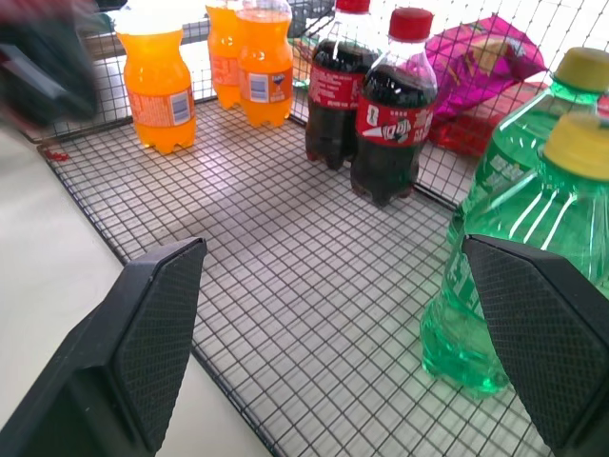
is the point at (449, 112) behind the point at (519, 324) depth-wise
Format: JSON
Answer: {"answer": true}
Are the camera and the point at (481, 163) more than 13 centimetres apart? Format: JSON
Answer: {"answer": true}
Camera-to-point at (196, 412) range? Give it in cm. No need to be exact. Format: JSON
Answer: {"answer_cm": 20}
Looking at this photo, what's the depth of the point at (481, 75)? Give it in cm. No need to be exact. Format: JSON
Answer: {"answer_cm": 43}
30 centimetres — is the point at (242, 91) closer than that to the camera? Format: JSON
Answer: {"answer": false}
